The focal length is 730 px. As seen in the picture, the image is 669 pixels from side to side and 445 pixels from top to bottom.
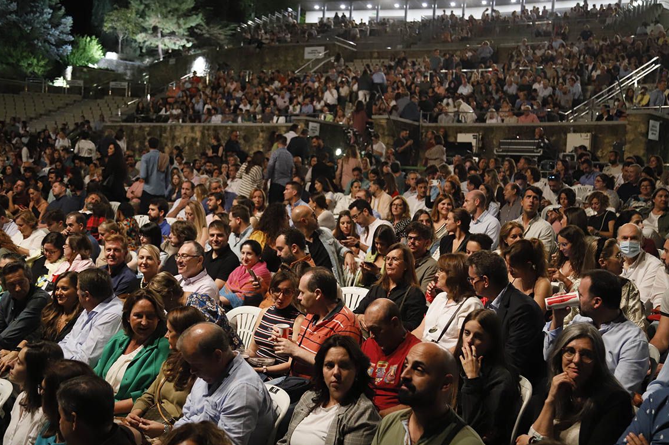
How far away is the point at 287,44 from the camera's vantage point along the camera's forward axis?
29.0m

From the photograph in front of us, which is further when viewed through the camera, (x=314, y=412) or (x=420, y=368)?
(x=314, y=412)

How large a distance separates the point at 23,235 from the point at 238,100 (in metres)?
13.0

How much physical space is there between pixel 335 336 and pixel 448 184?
5.68 m

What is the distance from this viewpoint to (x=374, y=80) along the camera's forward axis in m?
19.6

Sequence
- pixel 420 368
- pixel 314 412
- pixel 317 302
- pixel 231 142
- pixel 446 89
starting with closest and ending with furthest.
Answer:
pixel 420 368 < pixel 314 412 < pixel 317 302 < pixel 231 142 < pixel 446 89

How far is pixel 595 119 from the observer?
629 inches

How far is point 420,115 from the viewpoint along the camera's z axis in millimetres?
17510

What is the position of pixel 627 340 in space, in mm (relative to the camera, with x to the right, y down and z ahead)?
(1582, 638, 3956)

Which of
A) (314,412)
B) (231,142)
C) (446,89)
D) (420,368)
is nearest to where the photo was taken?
(420,368)

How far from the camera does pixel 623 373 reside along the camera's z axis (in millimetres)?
3922

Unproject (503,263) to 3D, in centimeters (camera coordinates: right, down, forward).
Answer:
(103, 25, 448)

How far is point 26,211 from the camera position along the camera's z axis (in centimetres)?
858

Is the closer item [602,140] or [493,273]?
[493,273]

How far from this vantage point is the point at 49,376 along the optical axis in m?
3.70

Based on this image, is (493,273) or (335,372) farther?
(493,273)

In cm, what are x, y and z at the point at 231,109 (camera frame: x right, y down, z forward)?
(-286, -314, 2042)

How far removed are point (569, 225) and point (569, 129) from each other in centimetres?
995

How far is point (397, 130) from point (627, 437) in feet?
46.0

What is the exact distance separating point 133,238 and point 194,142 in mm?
11212

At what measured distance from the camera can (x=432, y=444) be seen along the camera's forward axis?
3.04 metres

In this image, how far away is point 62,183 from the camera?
36.3ft

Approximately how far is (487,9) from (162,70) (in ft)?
55.4
